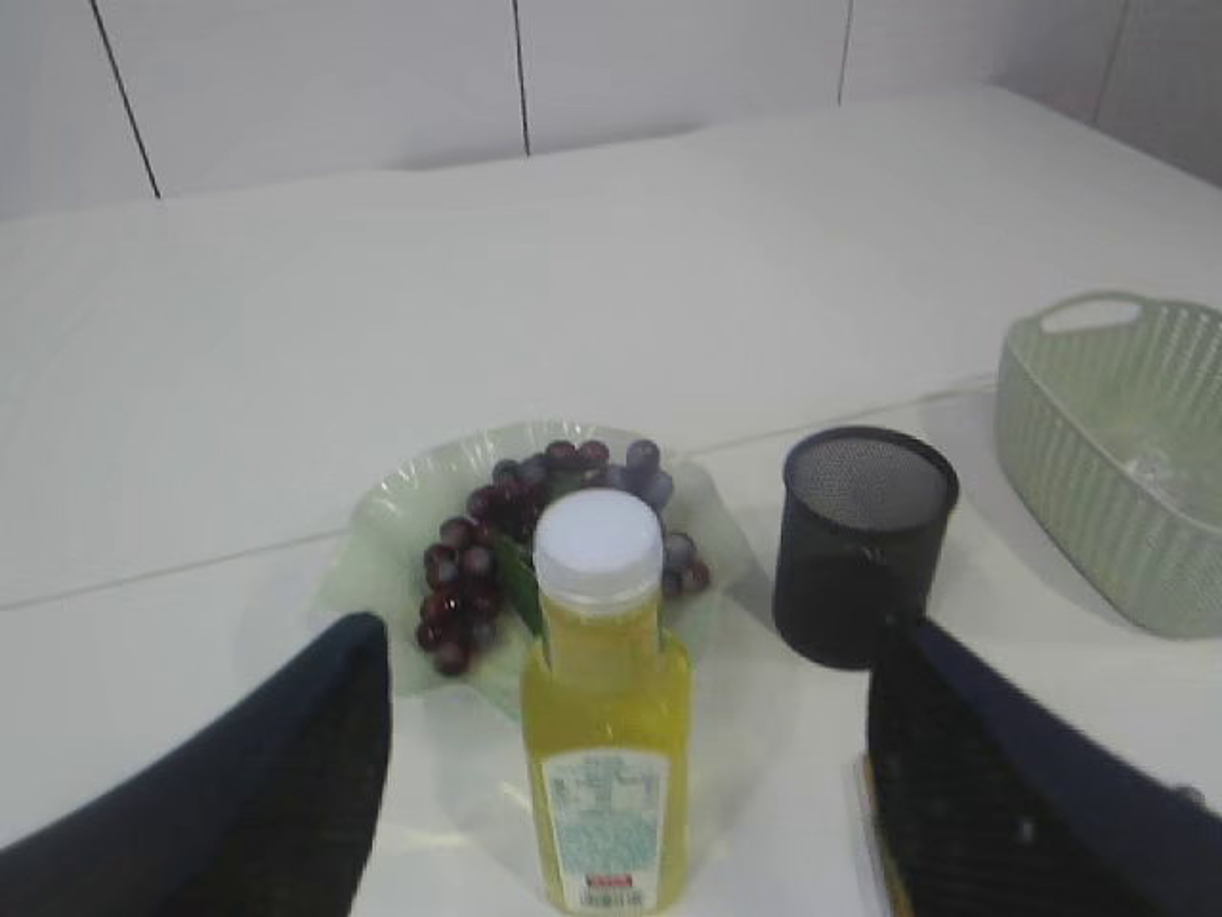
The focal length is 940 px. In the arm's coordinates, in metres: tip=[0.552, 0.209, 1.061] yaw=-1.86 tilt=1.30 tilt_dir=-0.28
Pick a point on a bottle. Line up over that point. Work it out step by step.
Bottle: pixel (604, 677)
Going straight down, the gripper lands: below the image
Gap right in the image: about -0.007 m
Gap up in the image: about 0.117 m
Image right, in the arm's axes = (cos(yaw), sin(yaw)) = (cos(-1.86), sin(-1.86)) = (-0.285, -0.958)
Image up, in the arm's axes = (-sin(yaw), cos(yaw)) = (0.958, -0.285)
Move = gap right * image right + gap up * image up = -0.007 * (-0.285, -0.958) + 0.117 * (0.958, -0.285) = (0.114, -0.027) m
Target = tip + move = (0.552, 0.209) + (0.114, -0.027) = (0.666, 0.182) m
Length of the move = sqrt(0.114^2 + (-0.027)^2) = 0.117 m
Lined up before the move (within 0.02 m)? 0.117 >= 0.02, so no
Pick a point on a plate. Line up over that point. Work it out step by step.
Plate: pixel (375, 574)
Going straight down, the gripper lands: below the image
Gap right in the image: about -0.134 m
Gap up in the image: about 0.279 m
Image right, in the arm's axes = (cos(yaw), sin(yaw)) = (cos(-1.86), sin(-1.86)) = (-0.285, -0.958)
Image up, in the arm's axes = (-sin(yaw), cos(yaw)) = (0.958, -0.285)
Move = gap right * image right + gap up * image up = -0.134 * (-0.285, -0.958) + 0.279 * (0.958, -0.285) = (0.305, 0.049) m
Target = tip + move = (0.552, 0.209) + (0.305, 0.049) = (0.857, 0.258) m
Length of the move = sqrt(0.305^2 + 0.049^2) = 0.309 m
Lined up before the move (within 0.02 m)? 0.309 >= 0.02, so no
